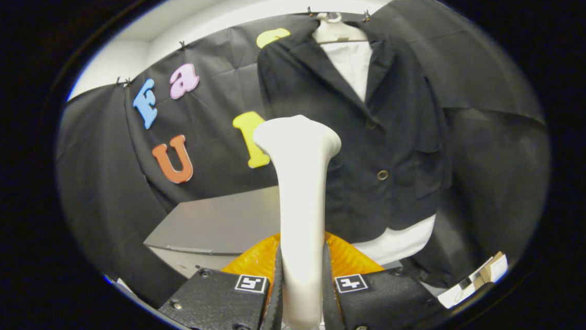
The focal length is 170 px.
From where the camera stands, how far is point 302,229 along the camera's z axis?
0.367 ft

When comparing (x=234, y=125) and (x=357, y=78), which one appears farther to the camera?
(x=234, y=125)

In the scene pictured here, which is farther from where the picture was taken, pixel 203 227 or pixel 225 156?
pixel 225 156

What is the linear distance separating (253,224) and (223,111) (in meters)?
0.668

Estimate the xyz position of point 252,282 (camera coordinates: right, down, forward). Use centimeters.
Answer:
(-2.2, 6.7, 6.1)

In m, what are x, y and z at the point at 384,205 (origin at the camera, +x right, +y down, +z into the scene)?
(0.249, 0.128, 0.400)

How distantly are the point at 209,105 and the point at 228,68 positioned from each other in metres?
0.254

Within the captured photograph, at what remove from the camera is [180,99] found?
717 millimetres

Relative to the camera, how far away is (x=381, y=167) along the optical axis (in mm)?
365

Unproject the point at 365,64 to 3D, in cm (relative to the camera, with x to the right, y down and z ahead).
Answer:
(17.0, -28.2, 30.4)

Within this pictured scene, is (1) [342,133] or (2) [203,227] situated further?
(2) [203,227]

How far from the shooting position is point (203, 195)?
0.928 m

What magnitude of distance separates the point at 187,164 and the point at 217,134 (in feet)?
0.939

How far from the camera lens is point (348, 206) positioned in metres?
0.413

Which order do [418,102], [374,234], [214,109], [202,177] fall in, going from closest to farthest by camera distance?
[418,102]
[374,234]
[214,109]
[202,177]

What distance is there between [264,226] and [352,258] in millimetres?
350

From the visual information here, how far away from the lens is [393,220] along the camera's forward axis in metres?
0.411

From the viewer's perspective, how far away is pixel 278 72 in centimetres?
35.7

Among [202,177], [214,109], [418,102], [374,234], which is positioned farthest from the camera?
[202,177]

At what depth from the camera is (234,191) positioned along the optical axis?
0.938m

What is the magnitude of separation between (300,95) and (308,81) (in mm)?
44

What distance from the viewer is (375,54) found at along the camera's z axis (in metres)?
0.269

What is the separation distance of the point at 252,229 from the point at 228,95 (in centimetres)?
73.7
